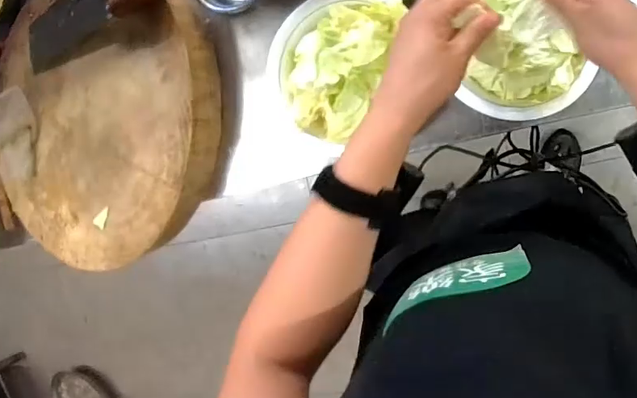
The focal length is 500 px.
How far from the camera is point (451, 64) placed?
0.362 meters

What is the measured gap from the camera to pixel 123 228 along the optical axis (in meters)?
0.687

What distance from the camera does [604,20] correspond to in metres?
0.313

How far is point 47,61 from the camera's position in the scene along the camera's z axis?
0.714 meters

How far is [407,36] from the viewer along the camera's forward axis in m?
0.358

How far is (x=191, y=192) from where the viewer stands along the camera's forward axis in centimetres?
69.4

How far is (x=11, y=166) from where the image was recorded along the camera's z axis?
29.77 inches

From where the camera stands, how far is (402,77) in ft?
1.178
